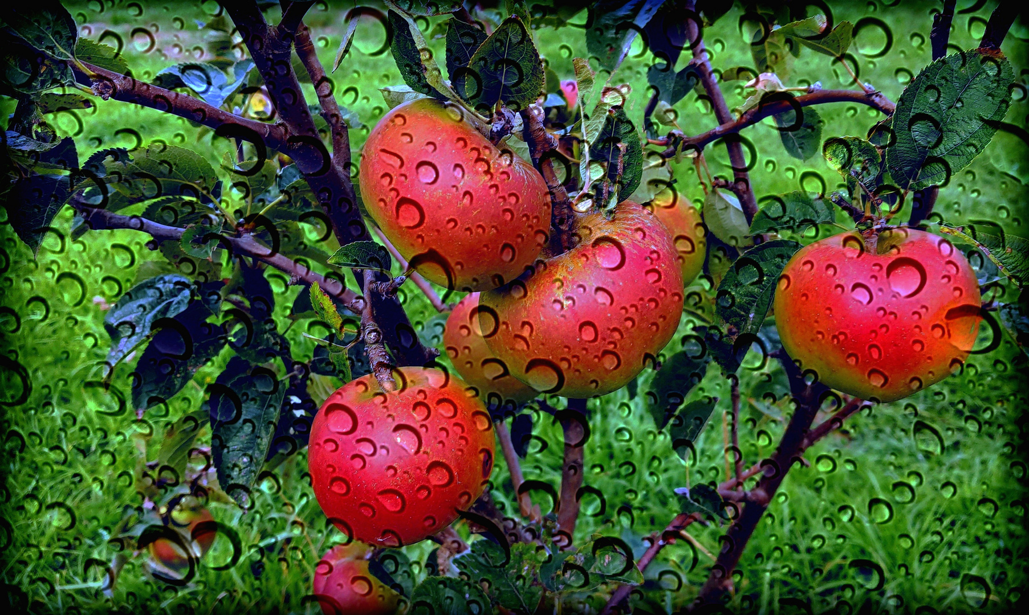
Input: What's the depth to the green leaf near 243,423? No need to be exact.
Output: around 418 millimeters
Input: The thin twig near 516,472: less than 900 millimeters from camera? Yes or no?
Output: yes
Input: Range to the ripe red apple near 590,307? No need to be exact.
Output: around 343 millimeters
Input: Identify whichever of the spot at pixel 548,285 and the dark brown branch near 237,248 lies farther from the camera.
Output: the dark brown branch near 237,248
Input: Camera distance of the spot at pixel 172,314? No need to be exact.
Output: around 433 millimeters
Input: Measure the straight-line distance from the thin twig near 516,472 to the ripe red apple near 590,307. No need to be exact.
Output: around 195 millimeters
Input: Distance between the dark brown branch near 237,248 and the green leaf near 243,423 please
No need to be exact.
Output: around 72 millimeters
